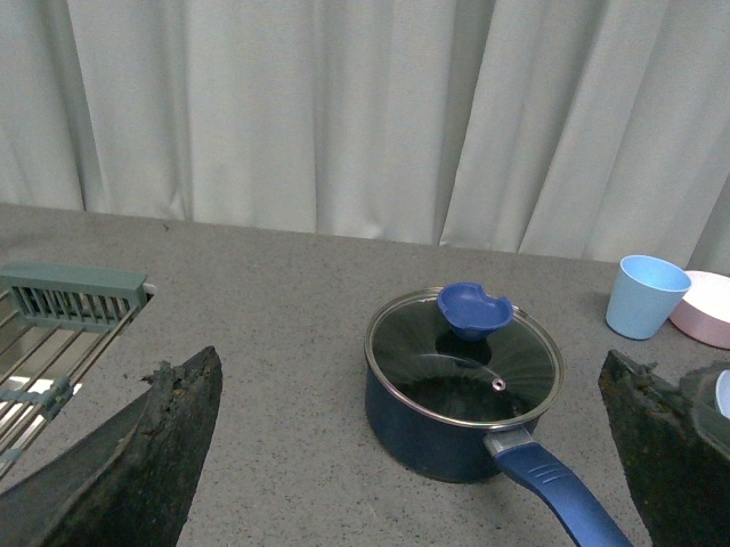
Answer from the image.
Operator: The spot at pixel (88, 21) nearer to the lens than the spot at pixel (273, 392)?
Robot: no
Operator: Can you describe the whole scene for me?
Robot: A grey speckled surface stretches back to a pale, pleated curtain. A dark blue pot with a lid and a long blue handle stands right of centre, with a grey-green rack with metal bars at the left edge and light blue and pink items at the right. Two dark gripper fingers reach in from the lower corners.
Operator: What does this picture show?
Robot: A dark blue pot with a glass lid sits on a grey speckled surface, with a rack to the left, cups to the right and a pale curtain behind.
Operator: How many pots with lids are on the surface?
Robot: Just one.
